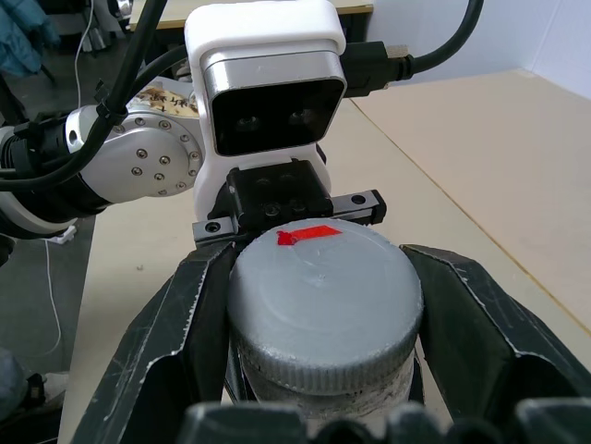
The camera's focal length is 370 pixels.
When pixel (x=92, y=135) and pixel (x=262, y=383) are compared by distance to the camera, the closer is pixel (x=262, y=383).
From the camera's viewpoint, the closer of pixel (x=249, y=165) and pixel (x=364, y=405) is pixel (x=364, y=405).
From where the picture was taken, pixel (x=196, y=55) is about 10.0cm away.
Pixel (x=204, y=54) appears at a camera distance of 10.0cm.
